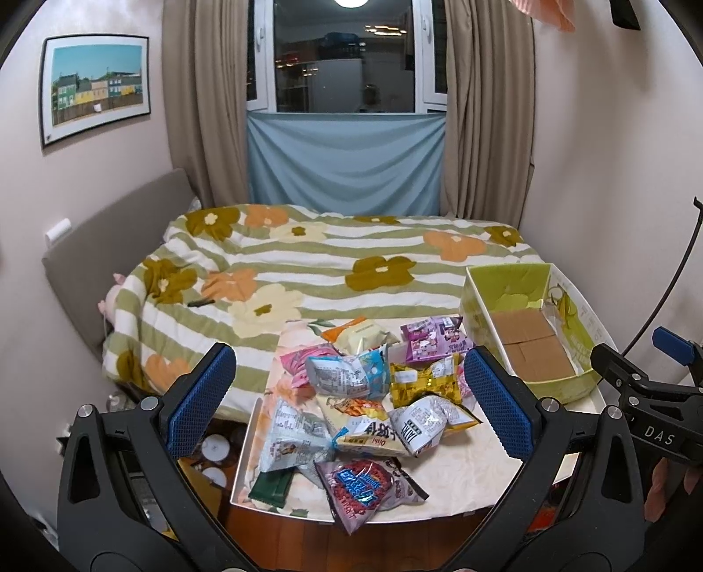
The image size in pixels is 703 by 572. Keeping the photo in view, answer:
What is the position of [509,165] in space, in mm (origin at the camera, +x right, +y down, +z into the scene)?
(961, -637, 1366)

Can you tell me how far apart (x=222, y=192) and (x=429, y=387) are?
1.561 m

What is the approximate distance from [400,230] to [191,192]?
4.272 feet

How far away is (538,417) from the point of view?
6.0 cm

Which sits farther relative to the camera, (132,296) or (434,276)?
(434,276)

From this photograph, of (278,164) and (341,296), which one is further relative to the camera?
(278,164)

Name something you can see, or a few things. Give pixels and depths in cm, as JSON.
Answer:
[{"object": "bed", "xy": [308, 264], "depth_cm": 110.0}]

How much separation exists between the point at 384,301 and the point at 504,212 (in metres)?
1.174

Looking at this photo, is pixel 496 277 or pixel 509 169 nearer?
pixel 496 277

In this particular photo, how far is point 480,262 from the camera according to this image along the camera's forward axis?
1.087 m

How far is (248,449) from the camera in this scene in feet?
1.070

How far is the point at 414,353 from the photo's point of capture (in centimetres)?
44.4

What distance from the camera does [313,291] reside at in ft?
3.193

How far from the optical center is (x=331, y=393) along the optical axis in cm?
37.9

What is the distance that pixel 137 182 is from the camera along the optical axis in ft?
3.495

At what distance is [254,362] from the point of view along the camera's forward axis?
0.724m

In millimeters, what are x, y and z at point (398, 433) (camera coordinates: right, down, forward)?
(65, 227, 323)

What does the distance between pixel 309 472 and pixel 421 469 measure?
0.165 meters
